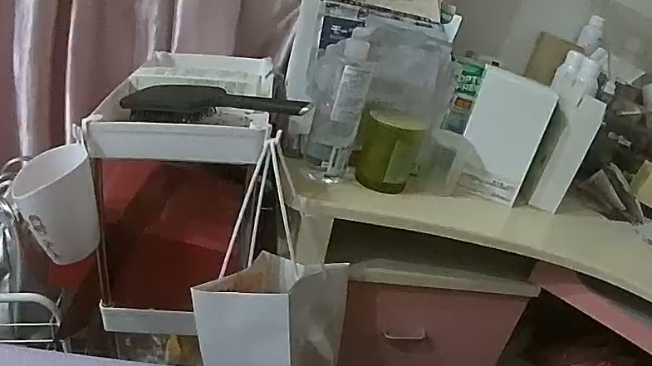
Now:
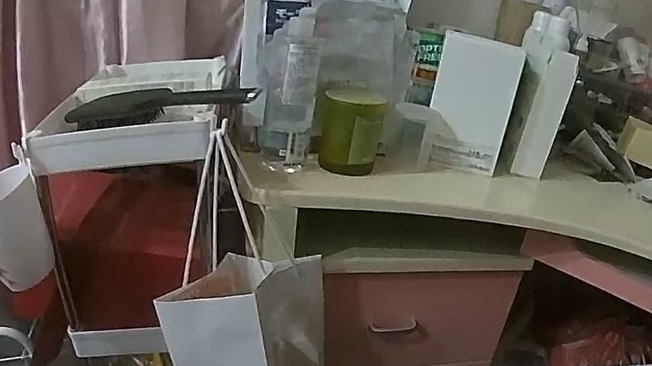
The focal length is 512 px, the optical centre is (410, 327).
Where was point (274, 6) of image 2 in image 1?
[329, 21]
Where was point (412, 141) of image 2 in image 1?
[443, 165]
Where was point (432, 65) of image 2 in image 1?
[469, 95]
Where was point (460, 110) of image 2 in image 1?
[490, 143]
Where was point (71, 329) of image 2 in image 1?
[102, 304]
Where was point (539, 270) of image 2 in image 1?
[544, 298]
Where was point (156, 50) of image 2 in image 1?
[206, 42]
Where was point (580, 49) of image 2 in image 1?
[607, 92]
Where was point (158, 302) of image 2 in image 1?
[194, 290]
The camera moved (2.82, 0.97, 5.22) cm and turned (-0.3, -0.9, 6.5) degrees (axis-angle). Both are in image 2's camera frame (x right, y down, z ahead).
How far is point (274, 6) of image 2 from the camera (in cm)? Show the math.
Match in image 1: (329, 21)
Lens distortion: too large to triangulate
Depth by eye ~ 53.1 cm
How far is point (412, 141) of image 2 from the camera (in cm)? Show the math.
Match in image 1: (443, 165)
Lens distortion: too large to triangulate
Depth by eye ~ 63.2 cm
